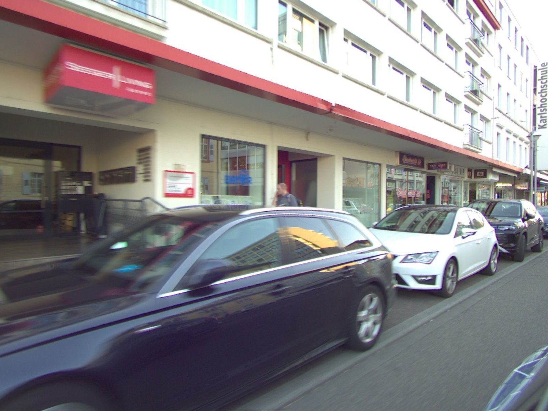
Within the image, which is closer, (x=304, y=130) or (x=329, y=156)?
(x=304, y=130)

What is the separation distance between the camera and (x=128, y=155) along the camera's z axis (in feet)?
23.9

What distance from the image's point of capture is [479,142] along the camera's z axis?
21359mm

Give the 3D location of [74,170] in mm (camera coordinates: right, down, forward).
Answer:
(-5090, -850, 8320)

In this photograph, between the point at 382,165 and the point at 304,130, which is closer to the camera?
the point at 304,130

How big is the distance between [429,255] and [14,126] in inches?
360

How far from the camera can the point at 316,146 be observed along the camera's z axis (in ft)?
32.7

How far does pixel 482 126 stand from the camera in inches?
951

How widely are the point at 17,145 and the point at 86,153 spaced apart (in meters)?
1.51

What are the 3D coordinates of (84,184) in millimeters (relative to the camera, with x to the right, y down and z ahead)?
(-4904, -520, 8477)

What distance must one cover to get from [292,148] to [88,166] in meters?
5.56

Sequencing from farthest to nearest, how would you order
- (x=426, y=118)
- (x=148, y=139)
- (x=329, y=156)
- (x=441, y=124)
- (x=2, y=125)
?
(x=441, y=124) > (x=426, y=118) > (x=329, y=156) > (x=2, y=125) > (x=148, y=139)

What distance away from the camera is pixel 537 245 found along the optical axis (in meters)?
11.5

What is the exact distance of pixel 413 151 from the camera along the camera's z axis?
14.2 metres

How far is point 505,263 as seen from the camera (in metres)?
8.72

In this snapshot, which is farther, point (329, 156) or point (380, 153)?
point (380, 153)

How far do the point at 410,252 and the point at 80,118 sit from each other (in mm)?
5790

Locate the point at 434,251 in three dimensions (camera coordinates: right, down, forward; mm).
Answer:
(2475, 687, 5459)

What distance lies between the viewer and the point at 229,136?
7.62 m

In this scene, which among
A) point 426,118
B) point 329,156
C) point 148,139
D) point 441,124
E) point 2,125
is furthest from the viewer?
point 441,124

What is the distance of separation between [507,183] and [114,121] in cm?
3171

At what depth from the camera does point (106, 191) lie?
8292 mm

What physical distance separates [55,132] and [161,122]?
3748 millimetres
